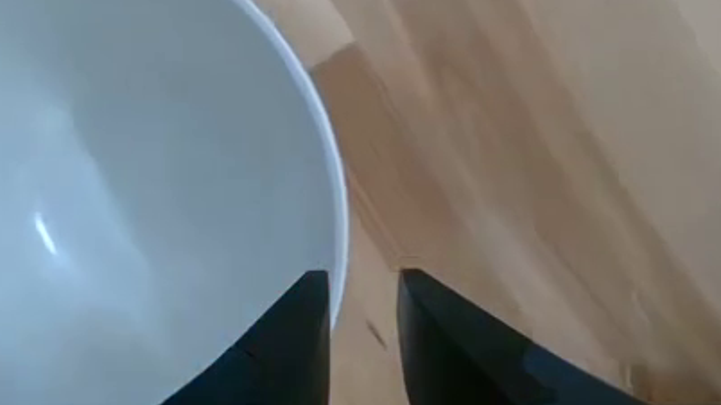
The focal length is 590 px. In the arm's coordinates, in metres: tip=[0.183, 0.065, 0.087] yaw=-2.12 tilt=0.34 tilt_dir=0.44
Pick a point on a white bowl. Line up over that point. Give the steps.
White bowl: pixel (72, 212)
Going straight down, the gripper lands at: (428, 196)
Offset right in the picture ≈ -0.125 m
Offset up in the picture ≈ -0.006 m
Picture right, in the arm's axes = (cos(yaw), sin(yaw)) = (cos(-2.12), sin(-2.12)) = (-0.522, -0.853)
Picture up, in the arm's axes = (-sin(yaw), cos(yaw)) = (0.853, -0.522)
Move = offset right * picture right + offset up * picture up = -0.125 * (-0.522, -0.853) + (-0.006) * (0.853, -0.522) = (0.060, 0.110) m
New position = tip + move = (0.183, 0.065) + (0.060, 0.110) = (0.243, 0.175) m
Length of the move = sqrt(0.060^2 + 0.110^2) = 0.125 m
Lined up already (within 0.02 m)? 0.125 >= 0.02, so no
